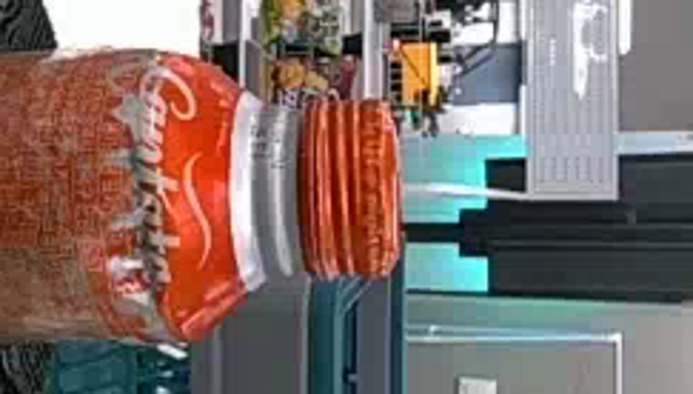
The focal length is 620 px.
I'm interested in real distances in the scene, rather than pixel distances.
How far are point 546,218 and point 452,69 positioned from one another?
738.9 centimetres

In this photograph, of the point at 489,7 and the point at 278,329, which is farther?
the point at 489,7

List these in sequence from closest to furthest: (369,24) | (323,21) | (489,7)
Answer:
(369,24) < (323,21) < (489,7)

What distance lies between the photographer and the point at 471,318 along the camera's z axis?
224.4cm

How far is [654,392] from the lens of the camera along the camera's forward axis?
6.964 ft

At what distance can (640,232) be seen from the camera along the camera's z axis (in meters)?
1.41

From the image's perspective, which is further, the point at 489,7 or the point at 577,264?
the point at 489,7

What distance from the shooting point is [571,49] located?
58.32 inches

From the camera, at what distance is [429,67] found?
25.410 feet

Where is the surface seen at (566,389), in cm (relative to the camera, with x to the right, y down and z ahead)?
(74.3, 65.9, 218.9)

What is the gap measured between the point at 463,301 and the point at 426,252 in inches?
8.41

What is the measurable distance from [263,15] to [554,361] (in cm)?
153.4

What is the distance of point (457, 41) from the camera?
8558 millimetres

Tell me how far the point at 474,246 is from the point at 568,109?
382 mm

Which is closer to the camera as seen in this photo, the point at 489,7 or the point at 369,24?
the point at 369,24

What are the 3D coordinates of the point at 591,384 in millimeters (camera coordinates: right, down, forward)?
(822, 634, 2175)

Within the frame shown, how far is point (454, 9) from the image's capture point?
856.5 centimetres

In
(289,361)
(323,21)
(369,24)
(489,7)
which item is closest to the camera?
(289,361)

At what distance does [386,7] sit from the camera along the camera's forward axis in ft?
4.76

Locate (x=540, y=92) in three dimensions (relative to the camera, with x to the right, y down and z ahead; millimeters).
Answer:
(446, -243, 1492)

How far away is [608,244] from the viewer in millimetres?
1437

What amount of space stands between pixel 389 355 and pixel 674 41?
199.95 inches

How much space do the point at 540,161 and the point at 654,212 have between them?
0.26 m
